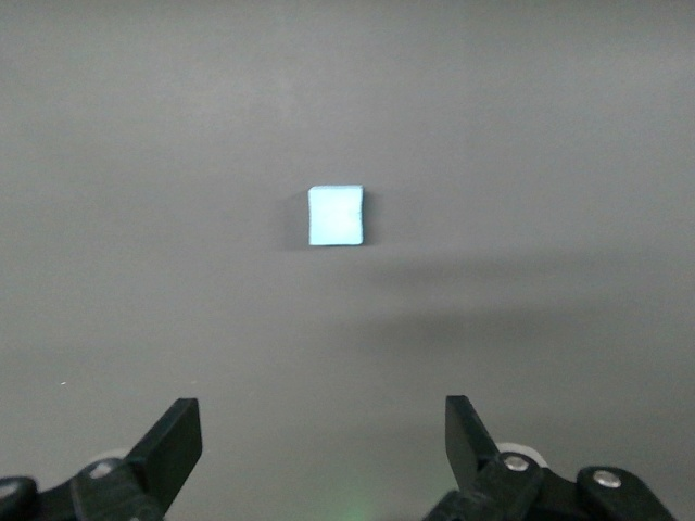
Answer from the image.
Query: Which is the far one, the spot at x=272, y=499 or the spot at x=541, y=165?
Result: spot at x=272, y=499
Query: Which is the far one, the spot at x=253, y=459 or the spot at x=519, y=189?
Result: spot at x=253, y=459
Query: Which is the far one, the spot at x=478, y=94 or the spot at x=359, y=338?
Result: spot at x=359, y=338
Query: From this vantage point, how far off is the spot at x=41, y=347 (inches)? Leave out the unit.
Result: 22.7
